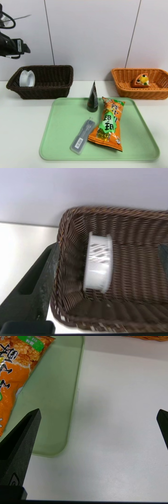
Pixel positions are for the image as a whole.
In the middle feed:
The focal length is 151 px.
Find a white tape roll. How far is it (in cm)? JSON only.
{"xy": [98, 265], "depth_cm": 23.7}
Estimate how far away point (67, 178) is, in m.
0.226
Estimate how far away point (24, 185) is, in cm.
24.8
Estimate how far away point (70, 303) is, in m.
0.249
